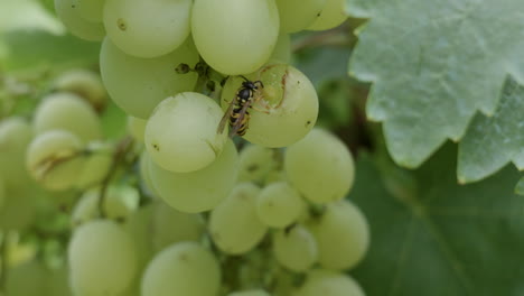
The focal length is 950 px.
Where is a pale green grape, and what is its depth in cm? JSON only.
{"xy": [144, 76], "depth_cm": 19.5}
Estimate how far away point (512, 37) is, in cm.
20.3
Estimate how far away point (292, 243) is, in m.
0.241
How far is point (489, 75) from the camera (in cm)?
20.1
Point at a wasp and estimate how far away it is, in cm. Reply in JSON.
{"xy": [241, 108], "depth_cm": 18.5}
